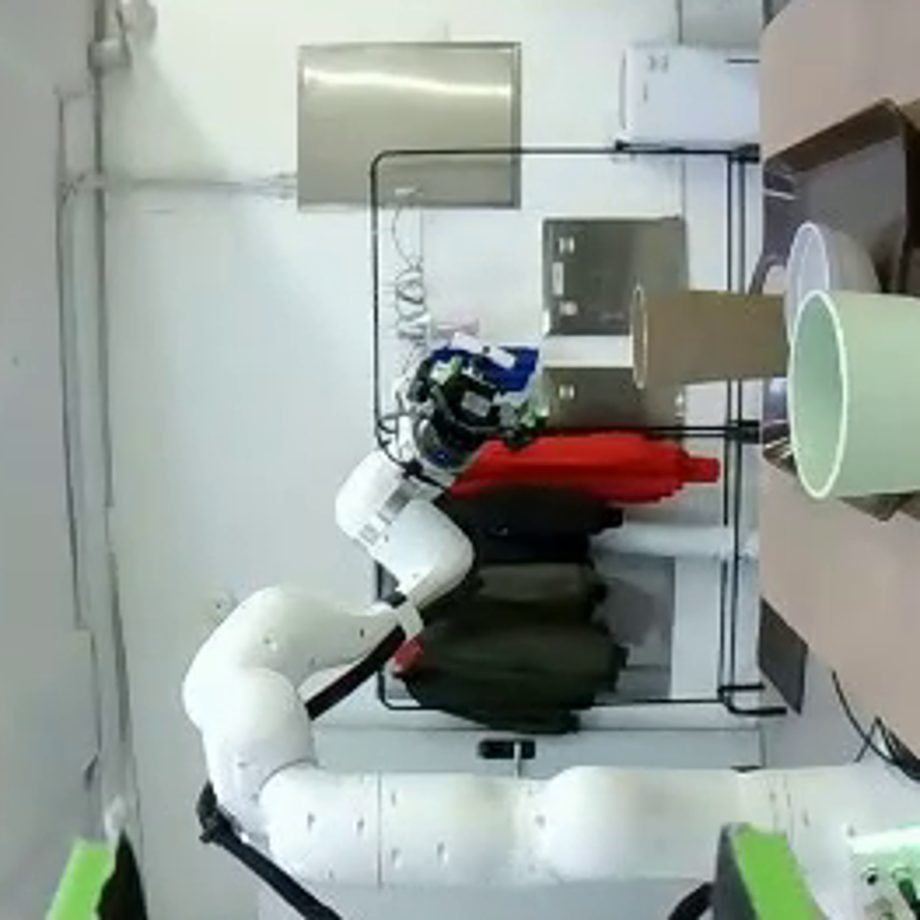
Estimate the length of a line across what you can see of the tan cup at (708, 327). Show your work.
Physical size ~ 7.4 cm
Edges: (708, 292), (708, 383)
Apparent size = 383 - 292 = 91 px
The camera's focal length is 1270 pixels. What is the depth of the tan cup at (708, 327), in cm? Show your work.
Depth = focal length * physical size / apparent size = 1270 * 7.4 / 91 = 103.3 cm
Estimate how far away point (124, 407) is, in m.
4.67
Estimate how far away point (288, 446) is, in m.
4.69
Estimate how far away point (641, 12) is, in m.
4.34
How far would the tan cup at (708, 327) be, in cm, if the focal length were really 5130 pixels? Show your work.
Depth = focal length * physical size / apparent size = 5130 * 7.4 / 91 = 417.2 cm
